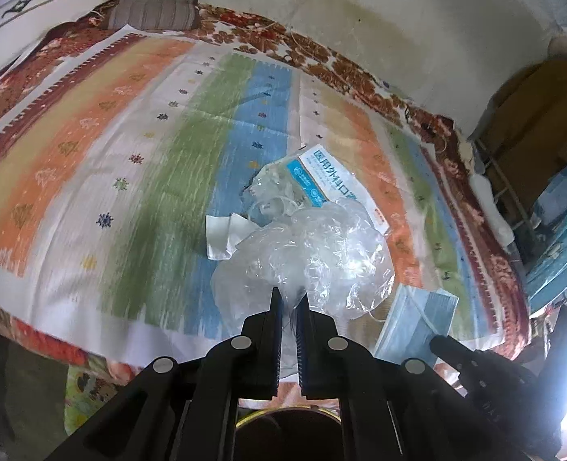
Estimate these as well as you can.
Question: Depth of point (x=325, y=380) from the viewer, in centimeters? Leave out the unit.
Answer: 6.4

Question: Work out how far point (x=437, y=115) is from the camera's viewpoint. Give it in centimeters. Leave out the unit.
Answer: 104.8

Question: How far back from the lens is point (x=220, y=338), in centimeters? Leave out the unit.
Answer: 24.9

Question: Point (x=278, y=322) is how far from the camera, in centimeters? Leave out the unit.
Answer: 8.9

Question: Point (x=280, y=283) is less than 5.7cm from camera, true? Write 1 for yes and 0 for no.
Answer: 0

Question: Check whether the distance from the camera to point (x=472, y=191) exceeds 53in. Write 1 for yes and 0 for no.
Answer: 0

